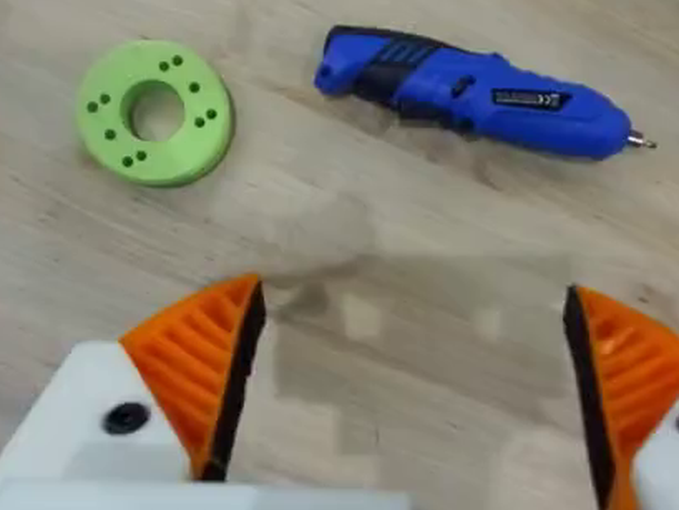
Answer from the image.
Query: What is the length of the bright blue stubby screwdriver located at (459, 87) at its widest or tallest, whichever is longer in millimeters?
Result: approx. 198 millimetres
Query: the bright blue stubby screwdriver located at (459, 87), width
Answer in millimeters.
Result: approx. 51 millimetres
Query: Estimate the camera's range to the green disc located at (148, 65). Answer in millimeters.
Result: approx. 367 millimetres
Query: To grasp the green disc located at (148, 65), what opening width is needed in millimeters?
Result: approx. 90 millimetres
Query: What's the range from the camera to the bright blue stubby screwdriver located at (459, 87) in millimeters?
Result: approx. 372 millimetres
